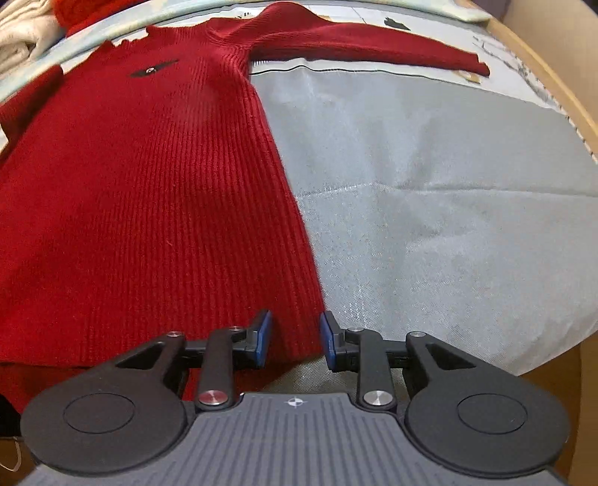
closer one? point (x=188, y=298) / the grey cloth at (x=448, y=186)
Point (x=188, y=298)
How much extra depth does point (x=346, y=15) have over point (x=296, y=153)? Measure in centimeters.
About 16.3 centimetres
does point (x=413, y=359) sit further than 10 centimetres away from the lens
No
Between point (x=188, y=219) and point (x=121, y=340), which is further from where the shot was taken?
Point (x=188, y=219)
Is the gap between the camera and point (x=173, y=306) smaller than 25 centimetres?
Yes
